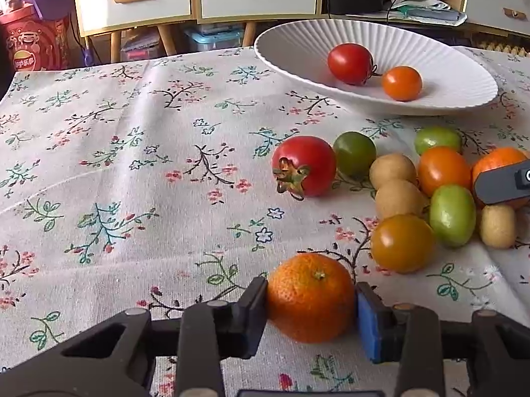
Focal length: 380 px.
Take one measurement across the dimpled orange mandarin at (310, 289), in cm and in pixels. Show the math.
Physical span ≈ 3.4 cm
Edge pixels: (310, 252), (310, 343)
Span in pixels = 343 - 252 = 91 px
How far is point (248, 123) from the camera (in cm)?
26.5
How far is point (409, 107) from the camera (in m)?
0.224
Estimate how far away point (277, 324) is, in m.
0.133
